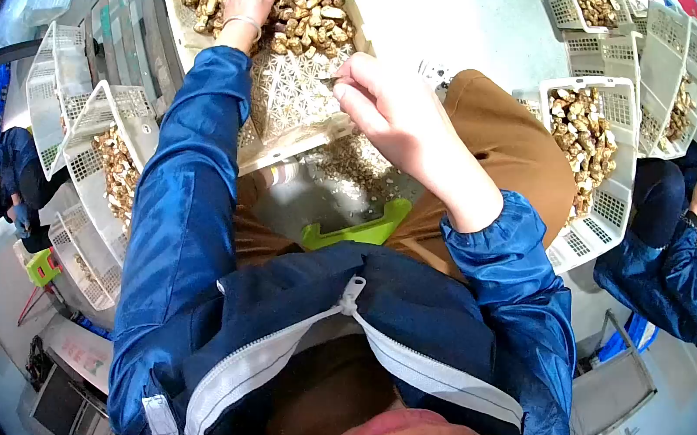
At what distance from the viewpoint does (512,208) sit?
8.42 inches

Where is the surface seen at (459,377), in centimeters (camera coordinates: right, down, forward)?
(5.0, 7.3, 9.8)

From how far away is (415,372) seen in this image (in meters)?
0.105

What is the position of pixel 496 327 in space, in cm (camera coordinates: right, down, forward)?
(14.8, 11.1, 22.3)

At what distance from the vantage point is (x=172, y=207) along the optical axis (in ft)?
0.621

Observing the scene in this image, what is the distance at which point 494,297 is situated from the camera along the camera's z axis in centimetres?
25.1

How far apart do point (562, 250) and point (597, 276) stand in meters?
0.413

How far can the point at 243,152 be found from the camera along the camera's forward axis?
0.532m

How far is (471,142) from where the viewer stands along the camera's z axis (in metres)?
0.345

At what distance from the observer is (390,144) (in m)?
0.197

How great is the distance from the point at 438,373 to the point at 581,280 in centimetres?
132.5

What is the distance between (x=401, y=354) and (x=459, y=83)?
1.722 feet

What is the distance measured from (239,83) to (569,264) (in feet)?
2.644

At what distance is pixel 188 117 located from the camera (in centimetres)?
23.8

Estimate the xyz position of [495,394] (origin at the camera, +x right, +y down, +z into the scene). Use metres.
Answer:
(0.069, 0.084, 0.092)

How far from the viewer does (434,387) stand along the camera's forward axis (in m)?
0.099
